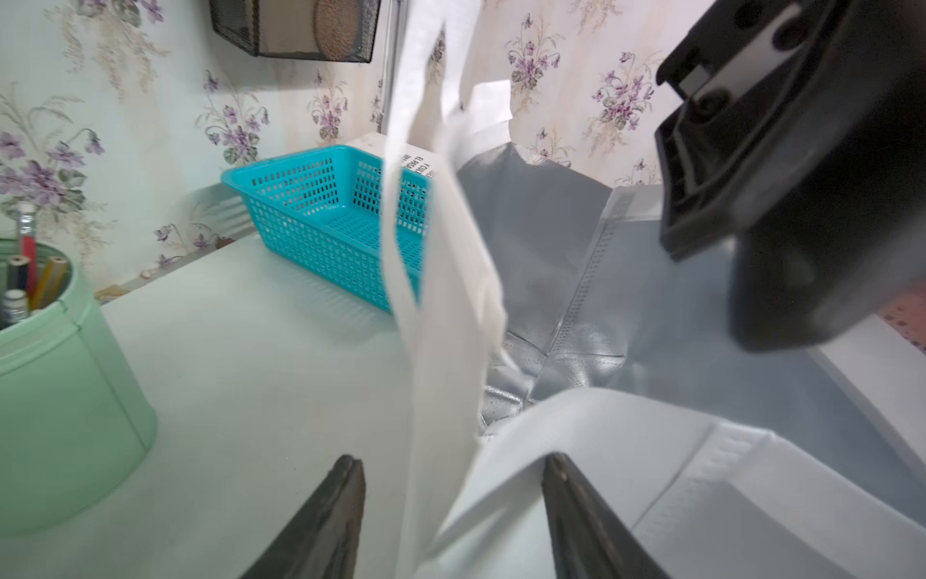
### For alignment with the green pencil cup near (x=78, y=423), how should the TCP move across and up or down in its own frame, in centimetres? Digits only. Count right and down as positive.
(-24.2, 7.9)

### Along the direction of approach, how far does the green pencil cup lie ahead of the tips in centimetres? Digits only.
8.5

